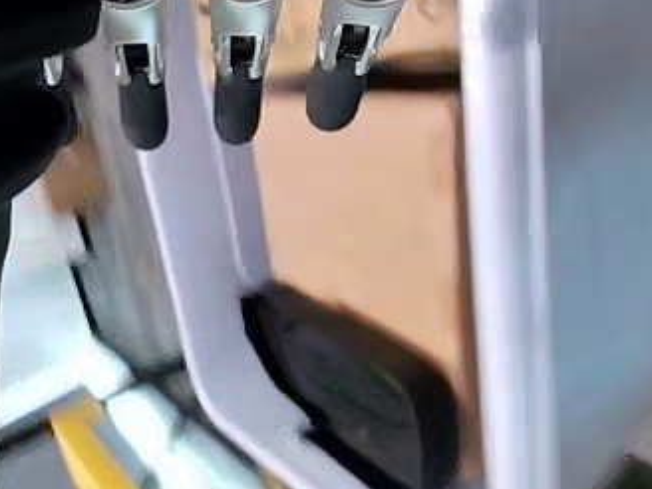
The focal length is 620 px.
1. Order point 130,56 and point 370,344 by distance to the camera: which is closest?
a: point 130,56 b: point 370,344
a
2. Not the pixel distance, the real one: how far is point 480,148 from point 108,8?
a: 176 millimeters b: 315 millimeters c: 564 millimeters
a
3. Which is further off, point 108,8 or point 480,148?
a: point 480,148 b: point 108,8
a
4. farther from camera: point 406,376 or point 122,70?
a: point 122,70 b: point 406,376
b
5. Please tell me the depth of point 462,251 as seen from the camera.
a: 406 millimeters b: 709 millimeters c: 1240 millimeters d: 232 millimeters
a
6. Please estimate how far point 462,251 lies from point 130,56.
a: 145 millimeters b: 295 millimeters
b
